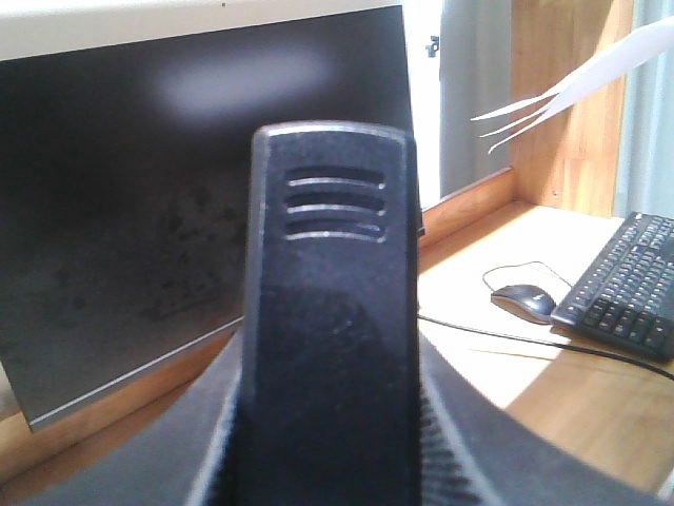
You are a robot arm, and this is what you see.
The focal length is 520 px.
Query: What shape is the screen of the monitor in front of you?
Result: Rectangular
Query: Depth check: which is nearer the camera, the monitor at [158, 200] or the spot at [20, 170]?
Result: The spot at [20, 170] sits closer.
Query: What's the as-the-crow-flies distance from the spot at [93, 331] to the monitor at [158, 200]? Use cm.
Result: 13.4 cm or so.
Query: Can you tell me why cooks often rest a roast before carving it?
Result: Resting a roast helps it keep more of its juices when it is cut.
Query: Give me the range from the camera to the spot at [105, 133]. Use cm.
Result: 46.3 cm.
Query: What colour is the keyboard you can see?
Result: Black
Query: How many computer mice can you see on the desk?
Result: One
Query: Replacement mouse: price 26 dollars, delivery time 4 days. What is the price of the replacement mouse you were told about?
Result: The replacement mouse costs 26 dollars.
